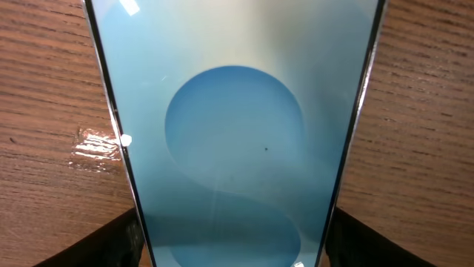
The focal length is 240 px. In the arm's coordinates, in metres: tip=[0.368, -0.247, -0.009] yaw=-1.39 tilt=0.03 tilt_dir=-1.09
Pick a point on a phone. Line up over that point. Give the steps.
Phone: pixel (235, 74)
Where the gripper would land: (235, 219)
Error right in the image ≈ -0.001 m
Error up in the image ≈ 0.058 m
Image right, in the arm's axes = (cos(yaw), sin(yaw)) = (cos(-1.39), sin(-1.39)) = (0.180, -0.984)
Image up, in the arm's axes = (-sin(yaw), cos(yaw)) = (0.984, 0.180)
Move = error right × image right + error up × image up = -0.001 × (0.180, -0.984) + 0.058 × (0.984, 0.180) = (0.057, 0.011) m
New position = tip + move = (0.368, -0.247) + (0.057, 0.011) = (0.425, -0.236) m
Distance to move = √(0.057² + 0.011²) = 0.058 m
Lined up before moving (within 0.02 m)? 0.058 ≥ 0.02, so no
